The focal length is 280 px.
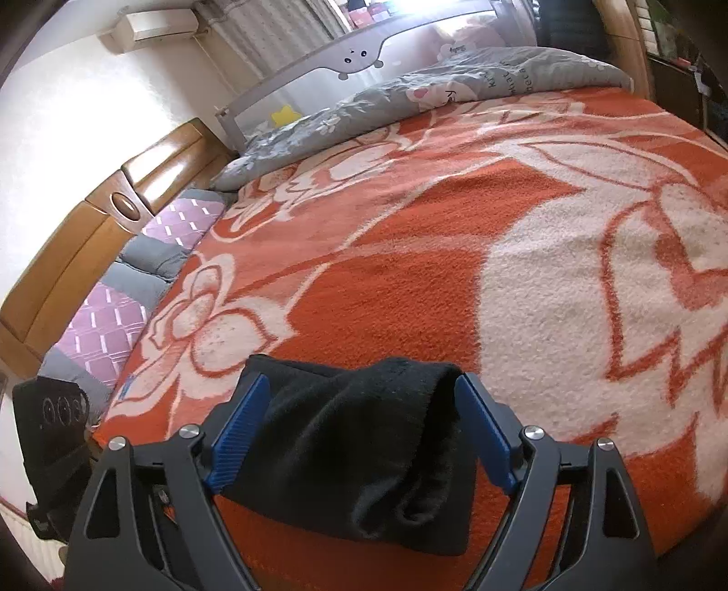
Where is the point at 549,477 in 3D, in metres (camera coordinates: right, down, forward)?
(0.050, 0.047, 0.050)

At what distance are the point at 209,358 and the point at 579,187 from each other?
0.68m

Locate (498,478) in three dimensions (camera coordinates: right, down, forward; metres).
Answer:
(0.041, 0.054, 0.064)

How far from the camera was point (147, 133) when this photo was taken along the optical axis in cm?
104.3

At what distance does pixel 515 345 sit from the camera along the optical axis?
0.22 meters

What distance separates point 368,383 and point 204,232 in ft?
3.86

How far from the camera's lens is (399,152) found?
2.094ft

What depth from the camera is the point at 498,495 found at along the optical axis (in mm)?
149

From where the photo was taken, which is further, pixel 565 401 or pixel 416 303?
pixel 416 303

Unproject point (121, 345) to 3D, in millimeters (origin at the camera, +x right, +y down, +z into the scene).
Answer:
(-798, 152, 672)

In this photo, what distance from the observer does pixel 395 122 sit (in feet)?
2.73

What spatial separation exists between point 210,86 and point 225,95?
16.9 centimetres

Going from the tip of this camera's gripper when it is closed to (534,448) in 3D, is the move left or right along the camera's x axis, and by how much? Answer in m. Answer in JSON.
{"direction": "right", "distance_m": 0.050}

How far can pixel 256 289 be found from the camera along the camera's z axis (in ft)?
1.71

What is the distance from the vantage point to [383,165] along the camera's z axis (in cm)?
62.6

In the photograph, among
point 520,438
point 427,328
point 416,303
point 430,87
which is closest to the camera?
point 520,438

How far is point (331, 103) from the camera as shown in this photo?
53.73 inches

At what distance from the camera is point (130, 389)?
0.55 metres

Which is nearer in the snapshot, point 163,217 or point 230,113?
point 163,217

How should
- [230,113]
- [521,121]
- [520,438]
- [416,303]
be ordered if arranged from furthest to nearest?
[230,113] > [521,121] > [416,303] > [520,438]

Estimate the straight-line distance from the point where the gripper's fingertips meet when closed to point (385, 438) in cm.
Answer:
3.8

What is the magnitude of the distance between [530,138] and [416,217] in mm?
332

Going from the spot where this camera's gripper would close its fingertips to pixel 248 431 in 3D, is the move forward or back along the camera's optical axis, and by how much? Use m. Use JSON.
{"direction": "back", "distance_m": 0.038}

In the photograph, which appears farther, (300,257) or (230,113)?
(230,113)

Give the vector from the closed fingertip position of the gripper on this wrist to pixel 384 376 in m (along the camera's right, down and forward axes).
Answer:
(0.012, 0.007, 0.025)

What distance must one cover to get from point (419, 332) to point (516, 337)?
10.0 cm

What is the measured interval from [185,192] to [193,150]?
15.90 inches
